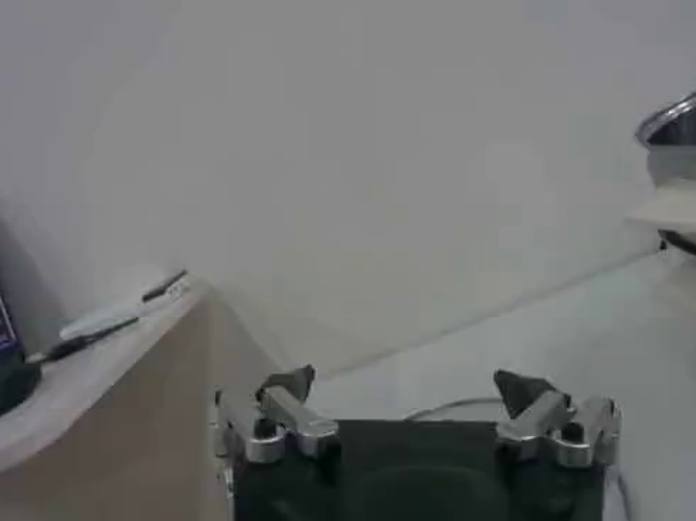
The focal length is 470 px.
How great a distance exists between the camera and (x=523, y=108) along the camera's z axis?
57.4cm

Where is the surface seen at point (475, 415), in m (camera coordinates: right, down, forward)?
(0.130, 0.158, 0.467)

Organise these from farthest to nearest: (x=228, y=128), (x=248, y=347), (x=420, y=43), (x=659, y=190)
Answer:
1. (x=248, y=347)
2. (x=228, y=128)
3. (x=420, y=43)
4. (x=659, y=190)

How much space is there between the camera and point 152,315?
0.585 m

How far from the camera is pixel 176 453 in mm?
781

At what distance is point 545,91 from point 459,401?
39.1cm

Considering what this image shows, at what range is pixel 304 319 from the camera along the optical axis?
691 millimetres

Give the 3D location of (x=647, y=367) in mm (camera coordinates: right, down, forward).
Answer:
(285, 102, 423)

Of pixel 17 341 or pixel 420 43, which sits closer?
pixel 420 43

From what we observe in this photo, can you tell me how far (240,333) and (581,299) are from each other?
18.95 inches

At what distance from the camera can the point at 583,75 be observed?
21.80 inches

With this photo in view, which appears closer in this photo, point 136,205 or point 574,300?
point 574,300

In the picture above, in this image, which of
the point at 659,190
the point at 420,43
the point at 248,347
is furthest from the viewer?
the point at 248,347

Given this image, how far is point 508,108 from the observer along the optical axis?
22.68 inches

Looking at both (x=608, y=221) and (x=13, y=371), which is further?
(x=608, y=221)

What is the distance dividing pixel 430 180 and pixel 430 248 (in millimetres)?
94

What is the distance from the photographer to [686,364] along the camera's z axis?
403 millimetres

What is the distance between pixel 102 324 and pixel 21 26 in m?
0.386

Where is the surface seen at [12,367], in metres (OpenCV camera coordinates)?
(-0.343, 0.110, 0.503)

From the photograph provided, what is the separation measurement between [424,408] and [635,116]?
447 mm

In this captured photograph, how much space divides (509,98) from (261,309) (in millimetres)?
445

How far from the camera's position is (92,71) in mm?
618

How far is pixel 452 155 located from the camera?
0.601 meters
